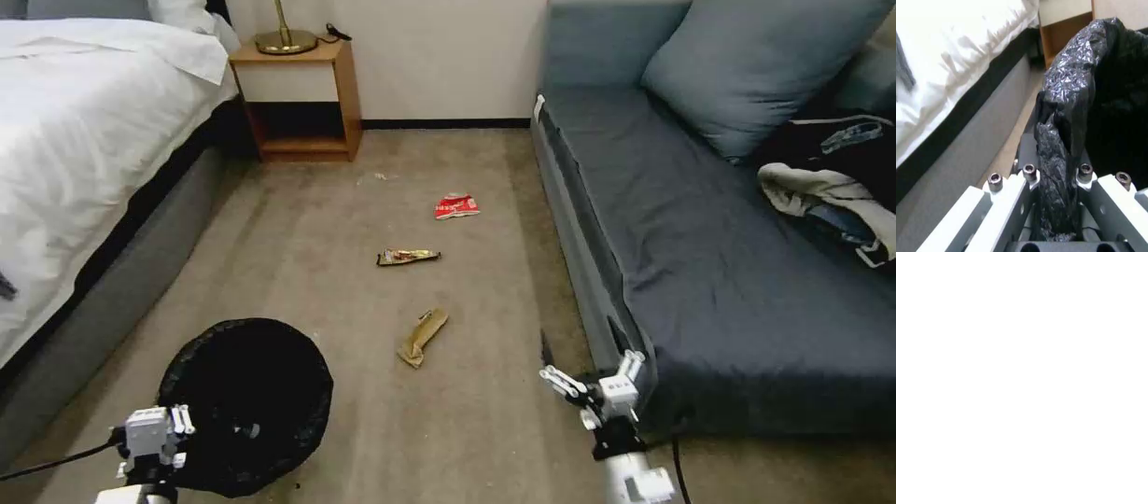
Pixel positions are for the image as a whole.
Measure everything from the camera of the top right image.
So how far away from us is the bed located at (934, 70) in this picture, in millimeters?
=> roughly 467 millimeters
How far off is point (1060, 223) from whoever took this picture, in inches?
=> roughly 3 inches
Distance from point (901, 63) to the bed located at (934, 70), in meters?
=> roughly 0.08 meters
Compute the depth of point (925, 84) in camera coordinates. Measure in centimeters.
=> roughly 44 centimeters
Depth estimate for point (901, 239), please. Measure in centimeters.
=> roughly 47 centimeters
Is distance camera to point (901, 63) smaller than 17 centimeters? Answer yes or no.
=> no
